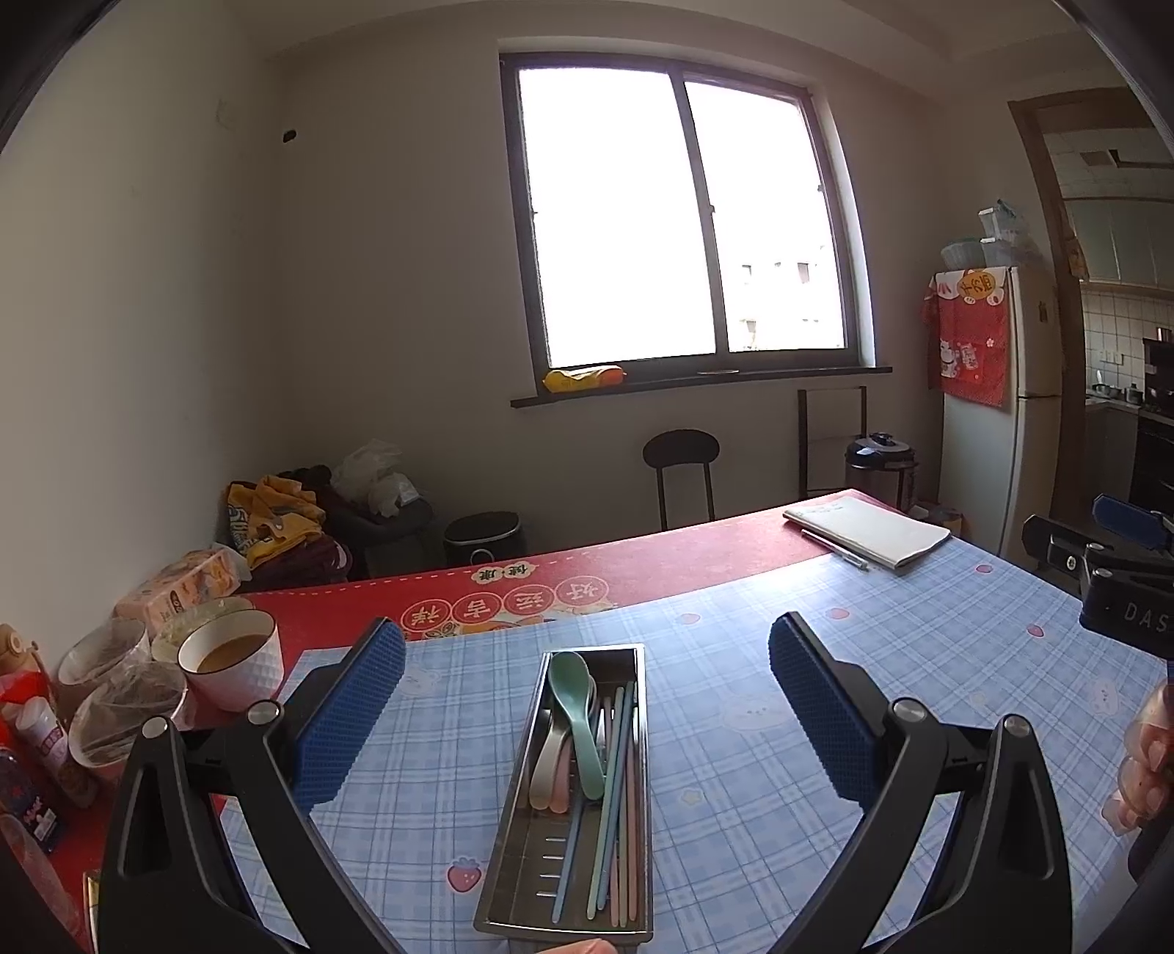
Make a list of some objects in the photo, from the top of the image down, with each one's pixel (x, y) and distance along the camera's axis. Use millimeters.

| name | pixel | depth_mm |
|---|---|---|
| black chair | [822, 423] | 1582 |
| black chair | [676, 447] | 1412 |
| black trash can | [488, 536] | 1234 |
| white notebook | [891, 539] | 573 |
| white bowl | [259, 676] | 372 |
| green spoon | [569, 680] | 378 |
| pastel chopstick | [610, 821] | 254 |

